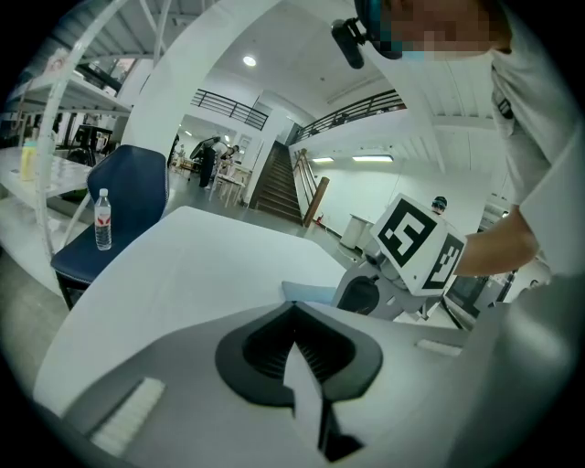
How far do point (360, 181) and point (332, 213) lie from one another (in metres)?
1.207

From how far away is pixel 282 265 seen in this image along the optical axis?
1.148 ft

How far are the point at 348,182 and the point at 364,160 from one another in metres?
0.757

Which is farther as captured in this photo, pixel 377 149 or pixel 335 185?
pixel 335 185

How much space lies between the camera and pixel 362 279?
0.176m

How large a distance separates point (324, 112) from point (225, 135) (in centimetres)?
400.2

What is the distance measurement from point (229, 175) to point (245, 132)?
3511mm

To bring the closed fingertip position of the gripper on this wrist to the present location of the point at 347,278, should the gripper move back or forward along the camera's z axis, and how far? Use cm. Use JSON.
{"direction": "forward", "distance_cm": 9.1}

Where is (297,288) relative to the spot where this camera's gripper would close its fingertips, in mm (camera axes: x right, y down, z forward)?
(1, 63, 167)

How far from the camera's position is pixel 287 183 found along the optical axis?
3.859m

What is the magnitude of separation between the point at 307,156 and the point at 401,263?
524.2 centimetres

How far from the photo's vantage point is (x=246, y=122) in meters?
4.508

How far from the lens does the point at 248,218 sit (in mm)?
2136

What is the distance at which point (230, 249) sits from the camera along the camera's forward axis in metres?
0.313

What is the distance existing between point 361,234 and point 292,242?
3020 millimetres

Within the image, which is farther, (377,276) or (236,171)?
(236,171)

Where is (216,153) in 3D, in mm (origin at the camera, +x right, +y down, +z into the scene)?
(-1683, -1746, 2538)

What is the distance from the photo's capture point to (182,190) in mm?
2146

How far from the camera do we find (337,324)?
66 millimetres

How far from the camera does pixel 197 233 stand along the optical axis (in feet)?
1.012

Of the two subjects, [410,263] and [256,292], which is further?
[256,292]

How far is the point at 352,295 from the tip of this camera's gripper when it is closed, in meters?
0.118

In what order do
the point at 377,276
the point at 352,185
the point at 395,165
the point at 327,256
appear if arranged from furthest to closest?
the point at 352,185 > the point at 395,165 > the point at 327,256 > the point at 377,276

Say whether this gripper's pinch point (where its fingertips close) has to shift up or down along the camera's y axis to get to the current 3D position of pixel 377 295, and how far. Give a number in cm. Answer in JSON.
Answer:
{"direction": "down", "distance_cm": 2.5}

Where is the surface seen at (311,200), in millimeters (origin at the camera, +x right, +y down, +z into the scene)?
(459, -837, 3490)

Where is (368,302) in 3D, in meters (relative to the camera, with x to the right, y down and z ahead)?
(0.105, 0.096, 0.166)

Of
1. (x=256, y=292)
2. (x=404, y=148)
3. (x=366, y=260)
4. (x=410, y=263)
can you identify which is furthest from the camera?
(x=404, y=148)
